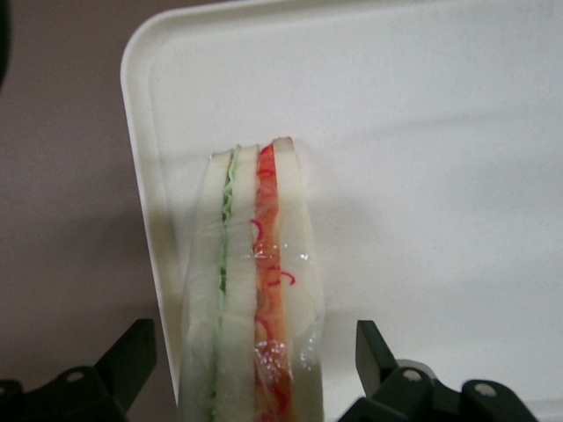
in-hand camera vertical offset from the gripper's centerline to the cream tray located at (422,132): Up 0.093 meters.
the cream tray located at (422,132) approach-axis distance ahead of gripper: 0.043 meters.
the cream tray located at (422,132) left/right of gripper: Right.
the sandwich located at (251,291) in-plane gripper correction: Left 0.001 meters, up 0.028 meters.
